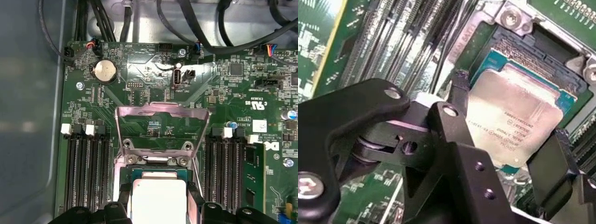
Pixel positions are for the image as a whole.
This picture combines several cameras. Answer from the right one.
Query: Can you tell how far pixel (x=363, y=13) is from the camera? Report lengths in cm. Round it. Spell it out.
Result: fourteen centimetres
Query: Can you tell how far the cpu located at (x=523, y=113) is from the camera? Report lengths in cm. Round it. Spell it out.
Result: fourteen centimetres
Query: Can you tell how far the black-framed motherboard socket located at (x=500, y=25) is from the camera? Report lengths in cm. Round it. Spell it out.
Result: fourteen centimetres
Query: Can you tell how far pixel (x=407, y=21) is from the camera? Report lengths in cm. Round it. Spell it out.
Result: fourteen centimetres
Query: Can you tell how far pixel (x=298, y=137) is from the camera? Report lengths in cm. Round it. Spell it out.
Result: seven centimetres
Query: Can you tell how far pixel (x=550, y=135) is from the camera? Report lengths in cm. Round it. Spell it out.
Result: fifteen centimetres
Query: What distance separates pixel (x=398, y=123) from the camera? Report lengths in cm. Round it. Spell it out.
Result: ten centimetres
